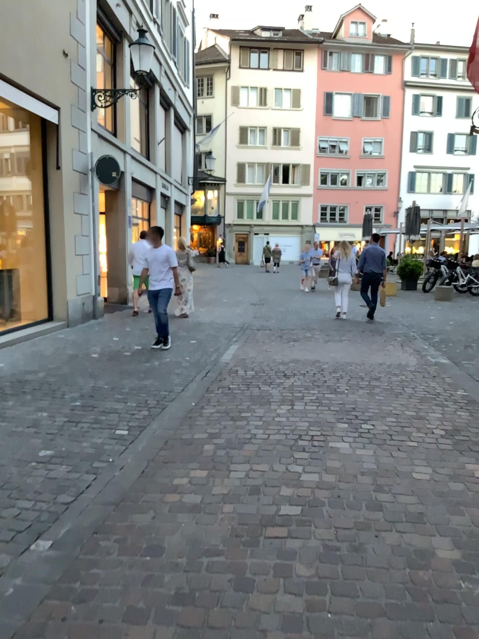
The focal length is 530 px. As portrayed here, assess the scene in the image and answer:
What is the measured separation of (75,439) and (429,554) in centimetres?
251

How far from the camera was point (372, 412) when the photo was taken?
4.48m

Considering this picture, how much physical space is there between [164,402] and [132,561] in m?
2.52

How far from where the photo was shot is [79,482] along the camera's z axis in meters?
3.18

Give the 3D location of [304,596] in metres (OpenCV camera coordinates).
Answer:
(0.26, 1.10, 2.07)

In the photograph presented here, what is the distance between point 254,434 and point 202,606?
1.96 metres

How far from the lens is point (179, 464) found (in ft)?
11.2

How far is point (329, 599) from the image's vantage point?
2.06 m

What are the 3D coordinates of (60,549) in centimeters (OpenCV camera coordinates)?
(-82, 109, 246)

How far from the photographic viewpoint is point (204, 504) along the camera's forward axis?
2857 mm

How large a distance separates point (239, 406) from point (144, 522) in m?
2.07

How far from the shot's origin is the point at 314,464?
3.39 meters

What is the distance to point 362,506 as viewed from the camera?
2814 millimetres

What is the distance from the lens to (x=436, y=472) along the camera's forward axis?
10.7 feet

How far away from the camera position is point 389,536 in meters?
2.51

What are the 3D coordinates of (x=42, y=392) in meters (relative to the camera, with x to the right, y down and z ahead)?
(-1.83, 0.74, 4.97)

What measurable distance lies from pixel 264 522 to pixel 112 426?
6.11ft
